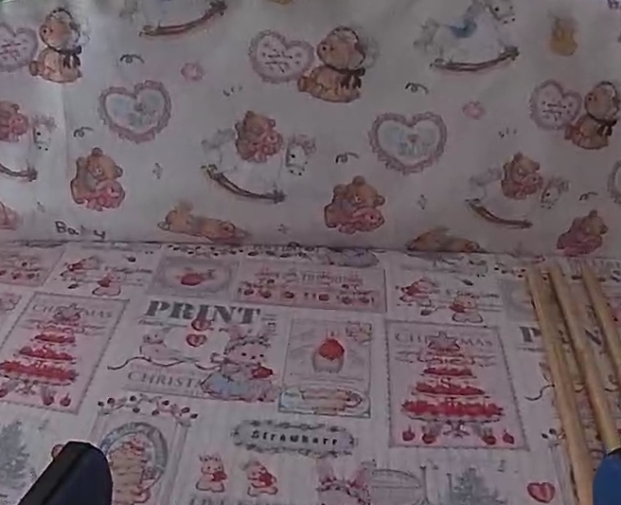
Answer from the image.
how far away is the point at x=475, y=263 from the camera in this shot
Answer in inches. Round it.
12
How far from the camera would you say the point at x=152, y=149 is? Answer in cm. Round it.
28
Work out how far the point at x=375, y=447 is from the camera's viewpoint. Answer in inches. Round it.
8
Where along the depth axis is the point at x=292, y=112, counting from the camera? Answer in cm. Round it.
27
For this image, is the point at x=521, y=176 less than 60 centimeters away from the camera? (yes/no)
Yes
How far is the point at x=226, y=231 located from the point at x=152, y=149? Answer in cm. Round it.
6
